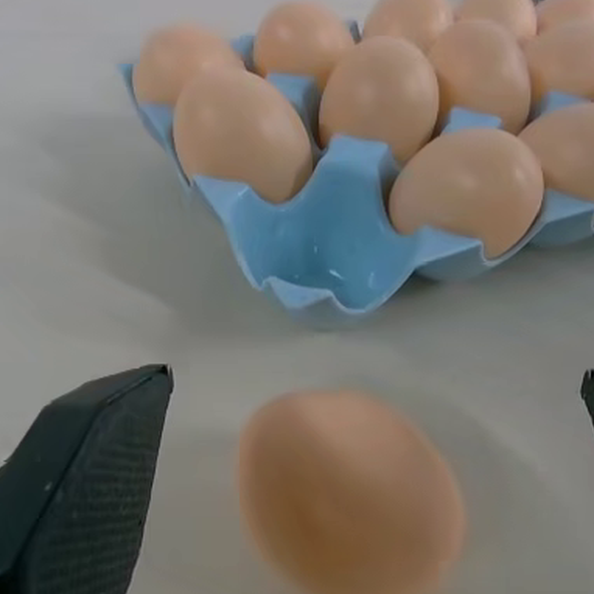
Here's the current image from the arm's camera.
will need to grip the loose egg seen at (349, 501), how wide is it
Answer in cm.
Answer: 4.7 cm or so.
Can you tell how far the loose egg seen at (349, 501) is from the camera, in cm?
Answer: The loose egg seen at (349, 501) sits about 11.1 cm away.
